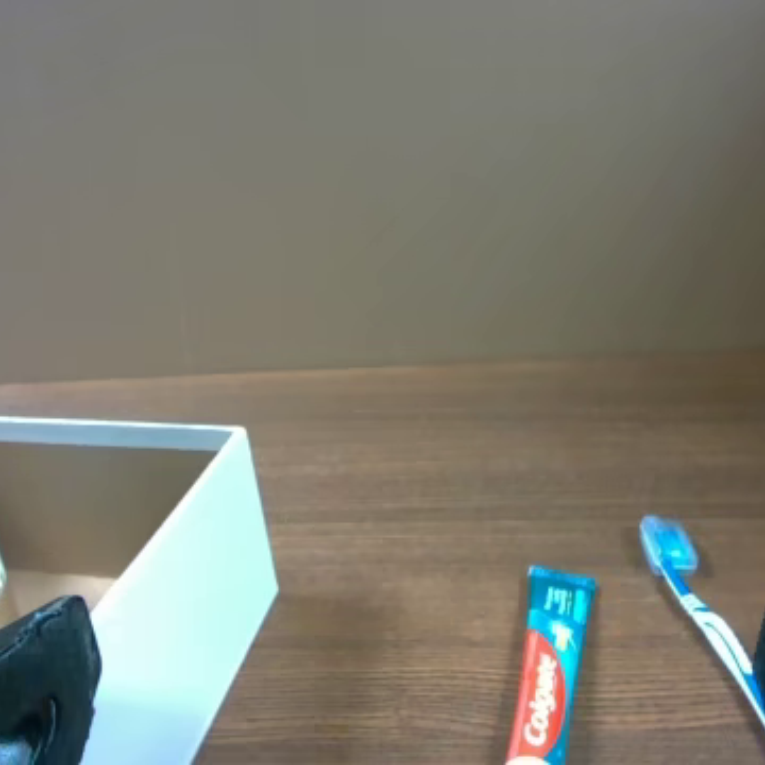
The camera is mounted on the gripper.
I want to add a text label beside the toothpaste tube on its side away from the gripper. Should it go to the left or right of the toothpaste tube? Return JSON.

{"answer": "right"}

If the camera pans steadily, which direction, right or left, makes the toothpaste tube drop out of view soonest? Return JSON.

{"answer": "left"}

